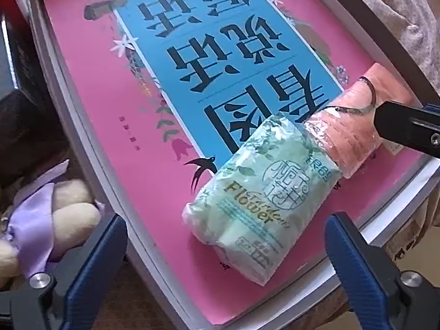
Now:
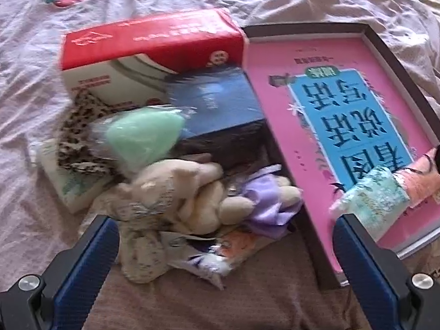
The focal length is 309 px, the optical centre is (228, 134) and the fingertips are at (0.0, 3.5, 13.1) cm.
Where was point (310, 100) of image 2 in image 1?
[150, 25]
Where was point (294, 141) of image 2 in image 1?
[118, 102]
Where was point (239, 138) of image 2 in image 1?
out of view
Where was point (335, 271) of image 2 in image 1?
out of view
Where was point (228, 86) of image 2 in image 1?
out of view
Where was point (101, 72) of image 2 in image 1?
out of view
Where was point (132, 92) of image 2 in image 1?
out of view
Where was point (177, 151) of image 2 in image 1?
out of view
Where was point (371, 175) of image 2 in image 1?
[255, 141]
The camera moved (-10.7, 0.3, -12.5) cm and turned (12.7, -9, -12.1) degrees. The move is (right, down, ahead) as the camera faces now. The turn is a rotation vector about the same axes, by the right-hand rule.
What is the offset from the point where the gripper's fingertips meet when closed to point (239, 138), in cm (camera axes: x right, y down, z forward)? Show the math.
In image 1: out of view, so can't triangulate
Depth ≈ 27.1 cm
Right of the camera = (x - centre x) · depth / focal length = (239 - 228) · 27.1 / 309 = 1.0 cm
Down from the camera = (y - centre y) · depth / focal length = (138 - 134) · 27.1 / 309 = 0.4 cm
Offset = (right, down, depth) - fingertips = (1.0, 0.4, 27.1) - (0.0, 3.5, 13.1) = (1.0, -3.1, 14.0) cm
Between the fingers? no
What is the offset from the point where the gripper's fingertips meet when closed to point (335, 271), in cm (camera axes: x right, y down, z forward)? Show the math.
In image 1: out of view, so can't triangulate
Depth ≈ 22.1 cm
Right of the camera ≈ 8.6 cm
Down from the camera ≈ 11.1 cm
Offset = (right, down, depth) - fingertips = (8.6, 11.1, 22.1) - (0.0, 3.5, 13.1) = (8.6, 7.6, 9.0) cm
Between the fingers? no
